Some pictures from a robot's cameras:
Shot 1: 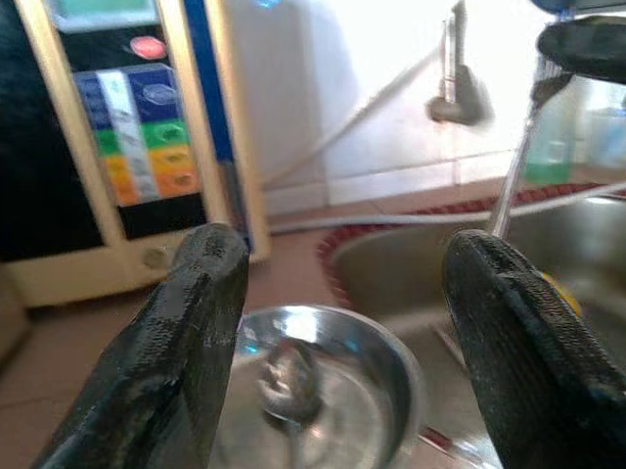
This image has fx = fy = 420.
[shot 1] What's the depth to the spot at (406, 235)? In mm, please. 495 mm
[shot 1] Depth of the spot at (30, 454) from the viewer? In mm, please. 240 mm
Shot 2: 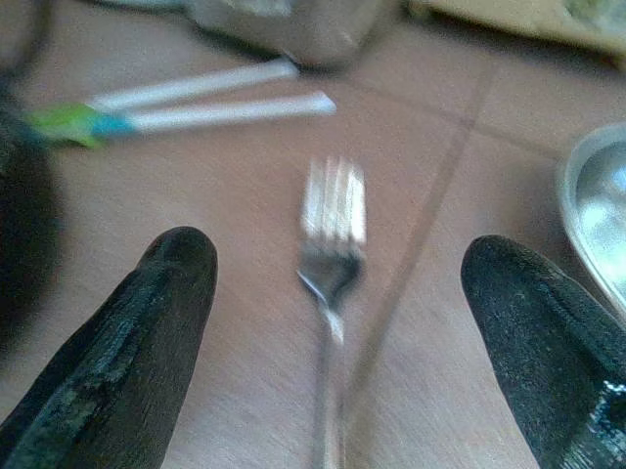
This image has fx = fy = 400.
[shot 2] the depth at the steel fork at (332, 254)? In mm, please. 154 mm
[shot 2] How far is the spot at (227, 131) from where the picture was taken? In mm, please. 195 mm
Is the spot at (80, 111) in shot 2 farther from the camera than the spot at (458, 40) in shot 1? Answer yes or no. no
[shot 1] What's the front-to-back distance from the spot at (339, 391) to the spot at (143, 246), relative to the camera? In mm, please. 95 mm
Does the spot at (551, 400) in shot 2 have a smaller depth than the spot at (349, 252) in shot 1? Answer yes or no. yes
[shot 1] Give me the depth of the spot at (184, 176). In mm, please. 340 mm
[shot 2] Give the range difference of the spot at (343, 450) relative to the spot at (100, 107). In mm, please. -82 mm
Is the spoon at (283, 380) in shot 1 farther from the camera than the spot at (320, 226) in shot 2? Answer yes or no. yes
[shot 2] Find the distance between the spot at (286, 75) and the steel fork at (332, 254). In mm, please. 129 mm
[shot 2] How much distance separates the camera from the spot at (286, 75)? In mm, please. 229 mm
